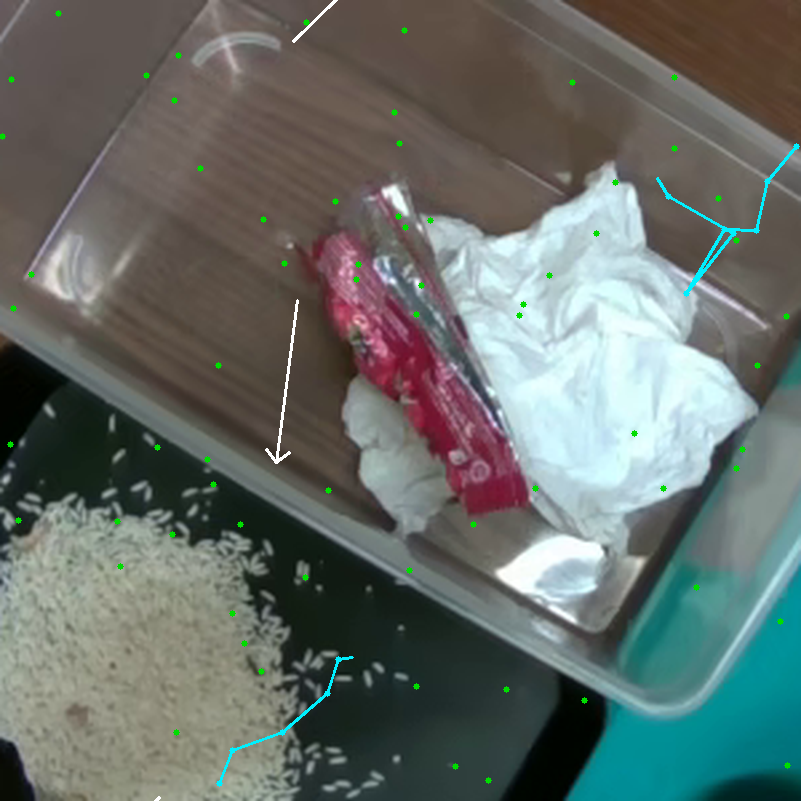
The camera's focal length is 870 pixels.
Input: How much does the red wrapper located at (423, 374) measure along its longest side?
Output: 4.7 in.
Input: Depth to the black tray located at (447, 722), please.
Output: 14.3 in.
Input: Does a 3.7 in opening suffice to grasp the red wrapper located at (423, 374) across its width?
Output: Yes.
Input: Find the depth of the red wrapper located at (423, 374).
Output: 12.7 in.
